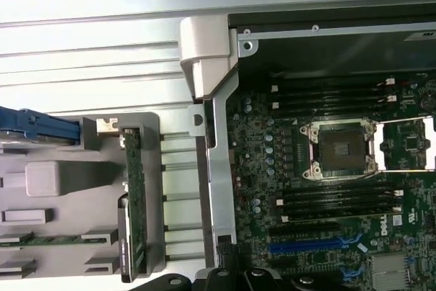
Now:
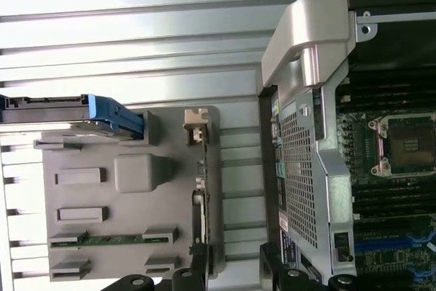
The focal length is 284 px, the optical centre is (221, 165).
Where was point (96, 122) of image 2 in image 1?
[7, 132]
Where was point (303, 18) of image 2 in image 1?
[189, 35]
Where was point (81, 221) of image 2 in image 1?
[25, 222]
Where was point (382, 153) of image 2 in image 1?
[312, 158]
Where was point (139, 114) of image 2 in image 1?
[75, 121]
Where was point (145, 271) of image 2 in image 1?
[85, 270]
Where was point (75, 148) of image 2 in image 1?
[18, 153]
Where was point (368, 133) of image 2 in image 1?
[300, 138]
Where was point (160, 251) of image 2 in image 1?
[102, 250]
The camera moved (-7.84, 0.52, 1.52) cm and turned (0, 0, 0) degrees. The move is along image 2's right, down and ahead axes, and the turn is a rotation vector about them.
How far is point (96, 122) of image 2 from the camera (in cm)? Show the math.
Same point in image 1: (7, 132)
Lens distortion: small
Without the rotation = (7, 132) rotated by (0, 0, 0) degrees = (7, 132)
Shift in x = 7 − 96 = -89 px
Pixels from centre = 7 − 221 = -214 px
Depth = (focal length × move right − pixels from centre × move ahead) ÷ shift = (284 × (-7.84) − (-214) × 1.52) ÷ (-89) = (-2226.56 − (-325.28)) ÷ (-89) = -1901.28 ÷ (-89) = 21.4 cm
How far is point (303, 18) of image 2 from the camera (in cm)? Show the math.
Same point in image 1: (189, 35)
Lens distortion: small
Without the rotation = (189, 35) rotated by (0, 0, 0) degrees = (189, 35)
Shift in x = 189 − 303 = -114 px
Pixels from centre = 189 − 221 = -32 px
Depth = (focal length × move right − pixels from centre × move ahead) ÷ shift = (284 × (-7.84) − (-32) × 1.52) ÷ (-114) = (-2226.56 − (-48.64)) ÷ (-114) = -2177.92 ÷ (-114) = 19.1 cm
